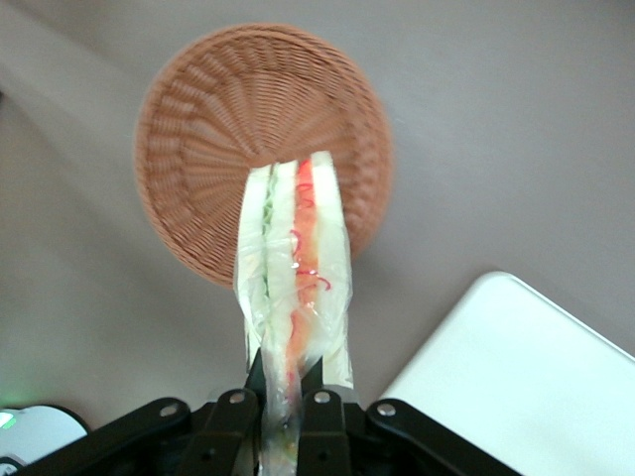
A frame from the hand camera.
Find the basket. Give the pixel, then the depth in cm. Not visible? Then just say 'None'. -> (219, 128), 46 cm
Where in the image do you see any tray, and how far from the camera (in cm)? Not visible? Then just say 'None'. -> (525, 366), 49 cm
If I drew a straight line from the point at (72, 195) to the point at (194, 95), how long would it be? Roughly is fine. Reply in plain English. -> It comes to 23 cm.
